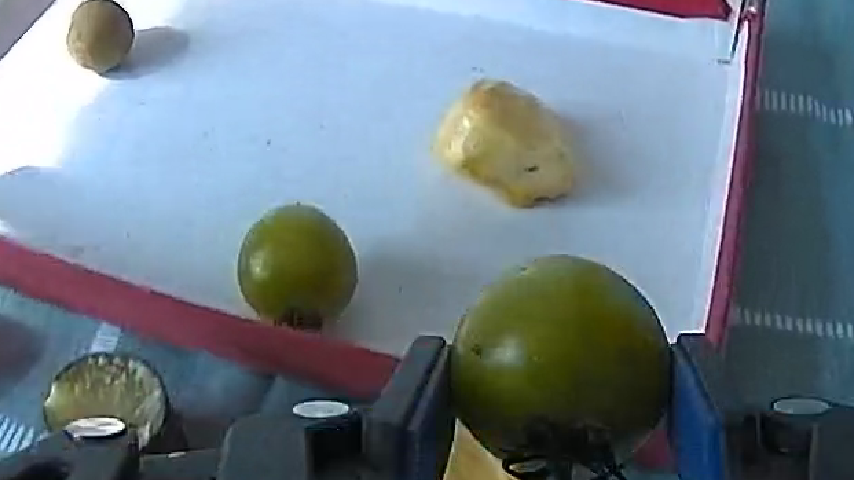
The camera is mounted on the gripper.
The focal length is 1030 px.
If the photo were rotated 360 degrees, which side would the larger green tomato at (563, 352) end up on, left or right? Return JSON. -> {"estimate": "right"}
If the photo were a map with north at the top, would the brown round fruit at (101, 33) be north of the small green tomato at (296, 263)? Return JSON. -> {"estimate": "yes"}
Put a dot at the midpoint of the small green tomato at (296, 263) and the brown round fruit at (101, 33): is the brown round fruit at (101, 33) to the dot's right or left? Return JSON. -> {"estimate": "left"}
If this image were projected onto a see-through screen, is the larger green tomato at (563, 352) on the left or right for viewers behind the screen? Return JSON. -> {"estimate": "left"}
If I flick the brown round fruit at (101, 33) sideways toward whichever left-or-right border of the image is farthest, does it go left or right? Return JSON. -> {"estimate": "right"}
